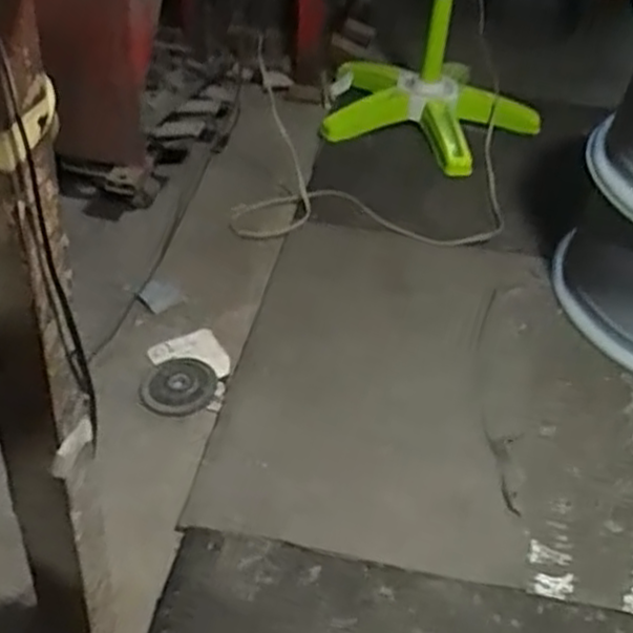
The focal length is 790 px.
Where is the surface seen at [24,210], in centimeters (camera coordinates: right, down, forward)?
(-17.1, -6.2, 46.7)

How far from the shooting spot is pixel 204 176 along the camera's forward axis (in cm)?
156.4

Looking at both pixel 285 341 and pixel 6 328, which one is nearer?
pixel 6 328

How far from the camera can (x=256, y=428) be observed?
39.06 inches

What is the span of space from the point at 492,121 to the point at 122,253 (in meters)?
0.844

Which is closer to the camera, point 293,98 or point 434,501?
point 434,501

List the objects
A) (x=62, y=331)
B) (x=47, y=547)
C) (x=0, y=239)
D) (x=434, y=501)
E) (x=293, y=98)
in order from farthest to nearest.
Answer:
1. (x=293, y=98)
2. (x=434, y=501)
3. (x=47, y=547)
4. (x=62, y=331)
5. (x=0, y=239)

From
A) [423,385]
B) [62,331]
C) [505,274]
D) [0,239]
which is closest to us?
[0,239]

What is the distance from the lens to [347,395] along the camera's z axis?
1.047 metres

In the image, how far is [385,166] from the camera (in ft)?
5.056

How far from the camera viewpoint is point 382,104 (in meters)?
1.609

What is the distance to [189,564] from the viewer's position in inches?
33.04

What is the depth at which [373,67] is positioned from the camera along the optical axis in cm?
183.2

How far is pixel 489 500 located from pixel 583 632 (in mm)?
172

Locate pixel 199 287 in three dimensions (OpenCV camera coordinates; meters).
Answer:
(-0.181, -0.046, 1.238)

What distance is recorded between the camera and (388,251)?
1.322 meters

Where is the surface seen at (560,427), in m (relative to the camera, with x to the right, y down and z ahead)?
(0.309, 0.141, 1.002)

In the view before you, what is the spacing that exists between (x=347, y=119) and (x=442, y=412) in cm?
80.8

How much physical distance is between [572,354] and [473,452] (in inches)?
10.71

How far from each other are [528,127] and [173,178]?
747 mm

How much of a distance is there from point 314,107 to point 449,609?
125.3cm

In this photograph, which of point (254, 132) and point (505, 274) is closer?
point (505, 274)

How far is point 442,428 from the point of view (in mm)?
998
